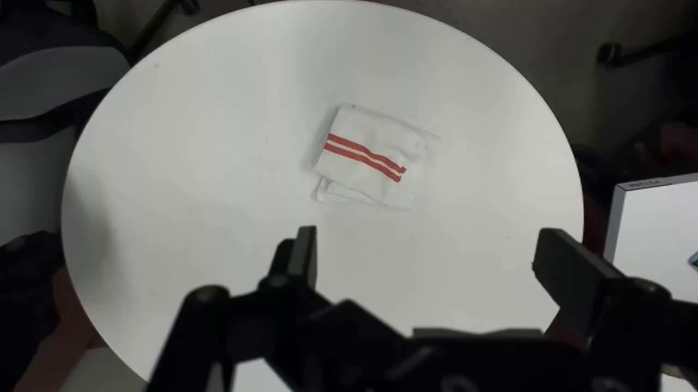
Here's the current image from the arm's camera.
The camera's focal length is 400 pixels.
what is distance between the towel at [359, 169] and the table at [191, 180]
27.0 centimeters
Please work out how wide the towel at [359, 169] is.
16.1 centimeters
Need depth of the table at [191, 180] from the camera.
64.1 centimeters
